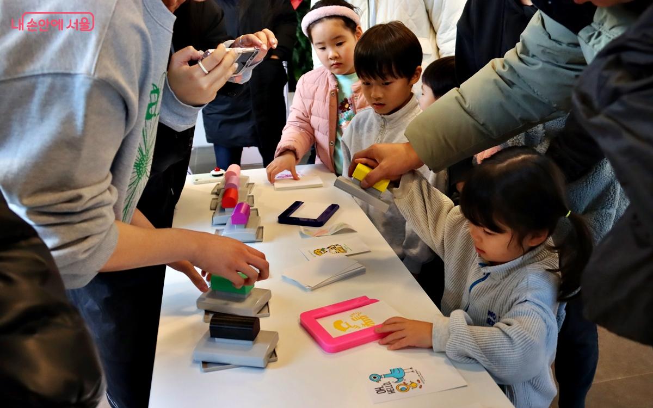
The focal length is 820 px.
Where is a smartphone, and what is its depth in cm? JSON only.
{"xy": [240, 58], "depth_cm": 167.0}
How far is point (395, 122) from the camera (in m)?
1.96
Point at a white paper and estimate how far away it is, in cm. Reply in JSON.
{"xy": [407, 375], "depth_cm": 130.6}
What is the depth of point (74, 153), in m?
1.15
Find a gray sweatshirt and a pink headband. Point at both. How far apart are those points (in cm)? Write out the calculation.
Gray sweatshirt: pixel (392, 218), depth: about 189.3 cm
Pink headband: pixel (328, 13), depth: about 220.4 cm
Gap across the image: about 56.2 cm
Depth gap = 220.4 - 189.3 = 31.1 cm
Distance = sqrt(gap across the image^2 + depth gap^2) = sqrt(56.2^2 + 31.1^2) = 64.2 cm
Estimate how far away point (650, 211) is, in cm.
96.0
